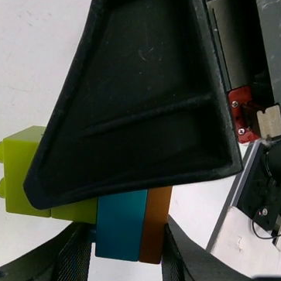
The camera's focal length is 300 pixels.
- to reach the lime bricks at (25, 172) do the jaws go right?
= No.
